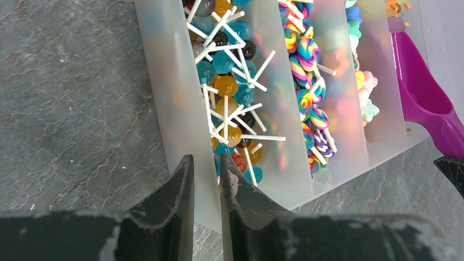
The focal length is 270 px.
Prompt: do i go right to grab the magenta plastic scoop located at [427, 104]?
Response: Yes

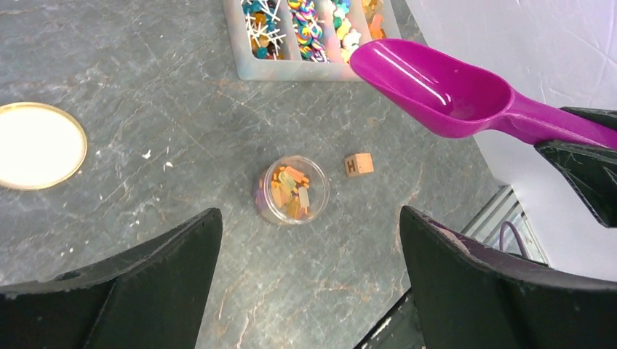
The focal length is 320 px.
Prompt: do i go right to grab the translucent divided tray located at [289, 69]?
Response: No

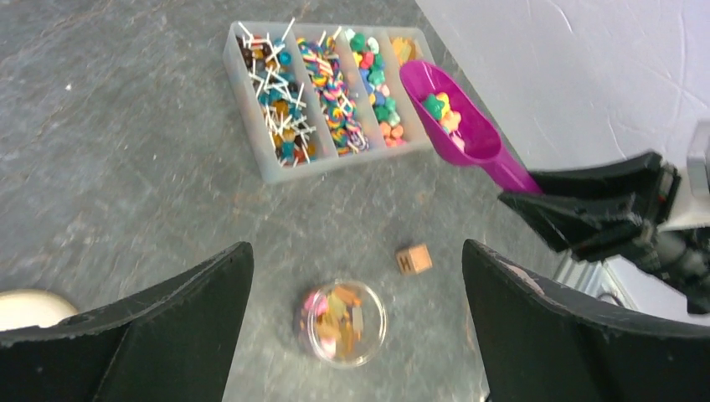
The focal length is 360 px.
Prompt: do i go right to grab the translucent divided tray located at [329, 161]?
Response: No

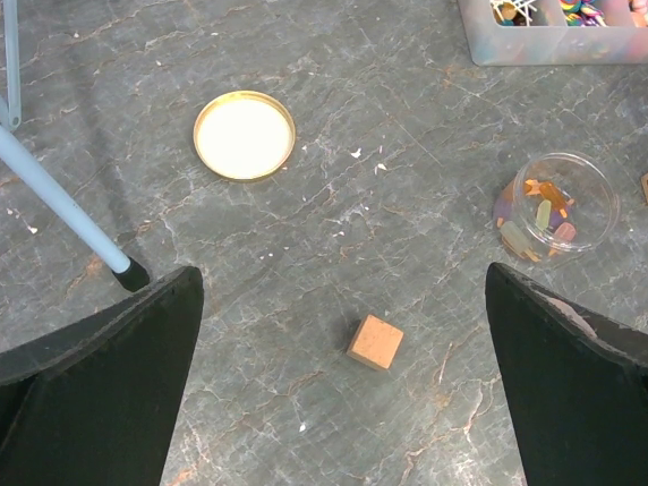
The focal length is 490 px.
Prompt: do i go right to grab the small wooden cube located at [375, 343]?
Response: Yes

